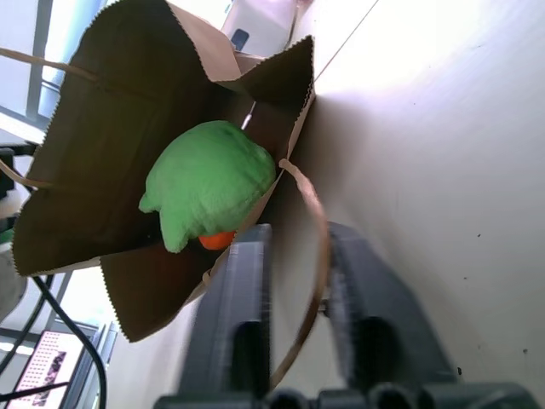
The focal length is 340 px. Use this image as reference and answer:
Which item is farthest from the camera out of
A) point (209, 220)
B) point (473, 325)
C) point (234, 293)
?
point (209, 220)

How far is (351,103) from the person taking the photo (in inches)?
8.64

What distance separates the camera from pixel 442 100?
0.148 metres

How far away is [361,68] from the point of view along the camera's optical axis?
0.223m

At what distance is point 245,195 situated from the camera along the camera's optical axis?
0.202 meters

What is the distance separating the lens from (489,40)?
13.3 cm

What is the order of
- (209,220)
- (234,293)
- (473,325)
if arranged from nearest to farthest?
(234,293)
(473,325)
(209,220)

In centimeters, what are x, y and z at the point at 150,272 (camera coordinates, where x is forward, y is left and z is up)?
(25.5, 9.0, -5.1)

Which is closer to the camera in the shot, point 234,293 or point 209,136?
point 234,293

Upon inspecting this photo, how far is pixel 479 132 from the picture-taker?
128 mm

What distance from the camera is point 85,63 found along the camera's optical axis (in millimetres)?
227

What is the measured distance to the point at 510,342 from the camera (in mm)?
96

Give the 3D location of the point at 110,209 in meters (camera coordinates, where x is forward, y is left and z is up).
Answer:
(0.280, 0.132, -0.004)

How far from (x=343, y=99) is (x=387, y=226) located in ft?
0.368

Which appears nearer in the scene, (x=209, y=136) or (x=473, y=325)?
(x=473, y=325)

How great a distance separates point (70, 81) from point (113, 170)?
2.80 inches

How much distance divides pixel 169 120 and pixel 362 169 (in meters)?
0.167

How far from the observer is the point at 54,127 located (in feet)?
0.771

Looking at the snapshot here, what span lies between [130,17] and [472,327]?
0.248 m

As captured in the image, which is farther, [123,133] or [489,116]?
[123,133]

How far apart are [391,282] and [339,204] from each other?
12.6 centimetres

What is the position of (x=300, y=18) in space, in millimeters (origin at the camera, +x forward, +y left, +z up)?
(388, -37, 217)

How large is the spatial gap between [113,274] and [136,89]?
0.449 ft
